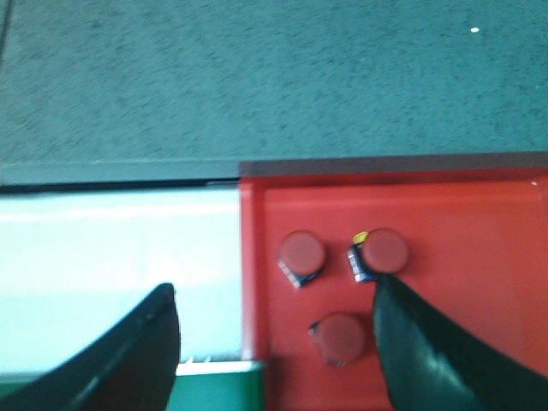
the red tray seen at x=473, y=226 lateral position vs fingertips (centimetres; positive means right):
+19.5
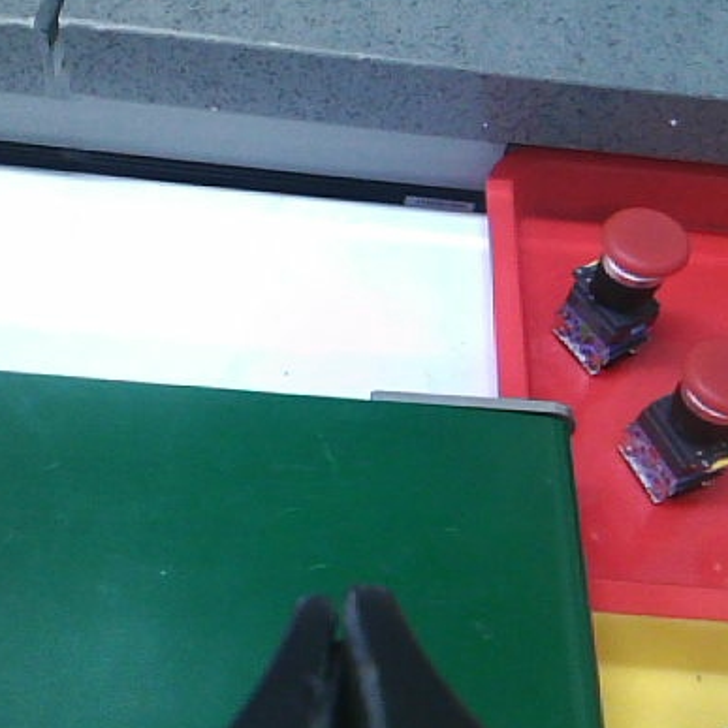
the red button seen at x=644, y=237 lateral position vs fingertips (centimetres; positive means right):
+12.6
